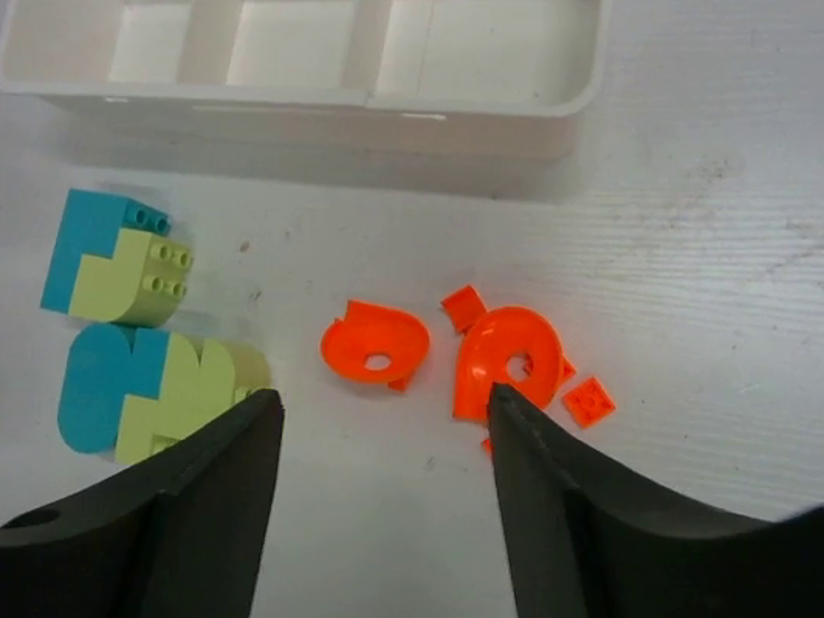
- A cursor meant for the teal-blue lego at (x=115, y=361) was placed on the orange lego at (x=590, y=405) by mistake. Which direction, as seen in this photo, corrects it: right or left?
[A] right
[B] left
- [B]
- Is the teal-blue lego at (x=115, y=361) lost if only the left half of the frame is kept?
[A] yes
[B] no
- [B]
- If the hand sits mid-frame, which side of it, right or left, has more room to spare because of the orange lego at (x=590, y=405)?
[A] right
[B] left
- [B]
